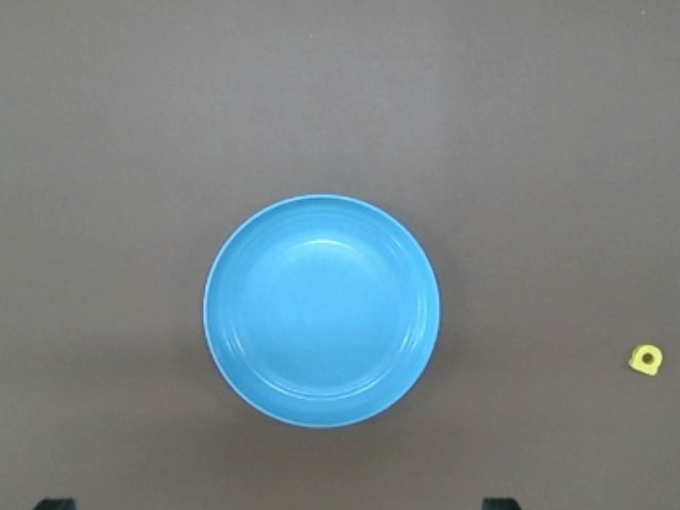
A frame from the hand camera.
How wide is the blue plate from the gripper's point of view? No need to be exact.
roughly 8 inches
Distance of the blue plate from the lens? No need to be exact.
roughly 23 inches
